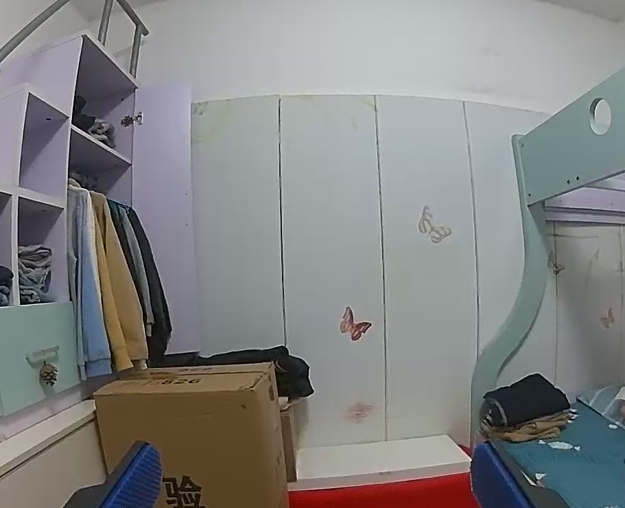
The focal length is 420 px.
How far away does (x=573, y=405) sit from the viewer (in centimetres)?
159.7

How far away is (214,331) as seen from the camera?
166.8 centimetres

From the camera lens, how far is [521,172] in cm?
169.9

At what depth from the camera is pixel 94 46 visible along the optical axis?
1.235m

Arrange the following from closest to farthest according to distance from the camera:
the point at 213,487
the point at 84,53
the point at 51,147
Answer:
1. the point at 213,487
2. the point at 51,147
3. the point at 84,53

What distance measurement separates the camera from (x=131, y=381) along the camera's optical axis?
1040 millimetres

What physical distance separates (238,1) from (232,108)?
0.635m

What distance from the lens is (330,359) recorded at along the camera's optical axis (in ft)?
5.460

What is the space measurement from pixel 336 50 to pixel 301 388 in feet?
4.823

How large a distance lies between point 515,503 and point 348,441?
5.624 feet

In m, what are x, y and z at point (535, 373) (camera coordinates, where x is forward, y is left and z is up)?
(1.640, -0.991, -0.492)

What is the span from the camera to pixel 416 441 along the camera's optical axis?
62.45 inches

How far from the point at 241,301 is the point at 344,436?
70.2cm

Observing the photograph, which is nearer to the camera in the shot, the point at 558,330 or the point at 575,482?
the point at 575,482

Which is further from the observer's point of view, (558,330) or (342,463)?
(558,330)

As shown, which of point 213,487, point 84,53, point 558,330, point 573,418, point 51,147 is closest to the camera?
point 213,487

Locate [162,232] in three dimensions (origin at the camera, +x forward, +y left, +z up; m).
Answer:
(1.619, 0.594, 0.100)

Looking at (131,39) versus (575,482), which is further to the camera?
(131,39)

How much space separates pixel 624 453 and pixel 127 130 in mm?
2285

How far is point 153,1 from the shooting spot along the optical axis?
1831 mm

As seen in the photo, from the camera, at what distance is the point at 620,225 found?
1.692 m

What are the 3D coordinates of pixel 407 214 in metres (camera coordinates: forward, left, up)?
(1.714, -0.385, 0.168)

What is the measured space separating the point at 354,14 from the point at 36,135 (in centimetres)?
147.7
